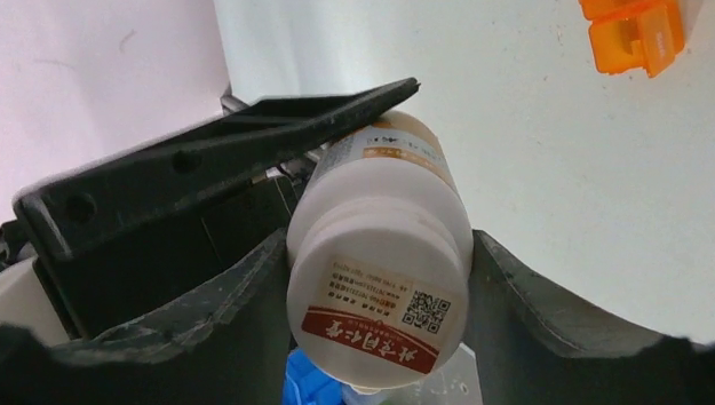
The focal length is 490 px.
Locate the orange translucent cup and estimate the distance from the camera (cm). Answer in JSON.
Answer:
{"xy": [630, 7], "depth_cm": 22.8}

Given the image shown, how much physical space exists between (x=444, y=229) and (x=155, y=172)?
92 millimetres

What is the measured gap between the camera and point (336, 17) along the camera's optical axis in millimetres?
468

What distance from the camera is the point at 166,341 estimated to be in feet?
0.221

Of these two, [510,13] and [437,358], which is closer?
[437,358]

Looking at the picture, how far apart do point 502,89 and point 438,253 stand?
10.30 inches

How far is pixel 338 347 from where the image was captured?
12.1cm

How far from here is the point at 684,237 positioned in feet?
0.904

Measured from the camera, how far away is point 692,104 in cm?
24.3

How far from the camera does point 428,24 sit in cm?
37.4

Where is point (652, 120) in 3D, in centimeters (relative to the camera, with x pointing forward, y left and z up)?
(26.4, -16.6, 4.6)

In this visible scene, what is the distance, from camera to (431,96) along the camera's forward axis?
404 millimetres

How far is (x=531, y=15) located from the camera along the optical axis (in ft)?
0.979

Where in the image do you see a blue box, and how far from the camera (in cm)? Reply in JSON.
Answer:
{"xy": [314, 394], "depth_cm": 82.5}

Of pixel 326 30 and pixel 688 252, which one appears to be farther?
pixel 326 30

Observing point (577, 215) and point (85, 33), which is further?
point (85, 33)

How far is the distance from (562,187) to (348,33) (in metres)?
0.249

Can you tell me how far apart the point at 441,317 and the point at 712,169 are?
8.61 inches

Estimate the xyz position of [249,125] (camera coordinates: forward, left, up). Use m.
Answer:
(0.187, 0.040, 0.029)
